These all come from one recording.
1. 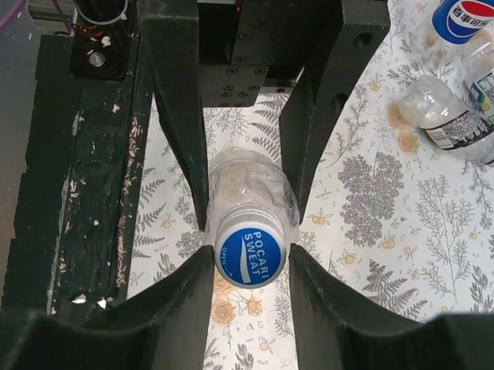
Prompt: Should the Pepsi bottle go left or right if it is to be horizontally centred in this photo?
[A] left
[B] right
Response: [A] left

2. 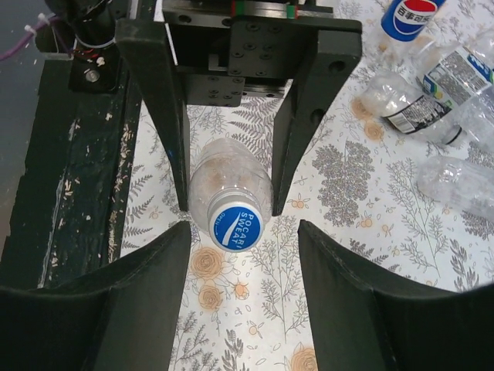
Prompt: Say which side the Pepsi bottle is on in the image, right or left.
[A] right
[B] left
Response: [A] right

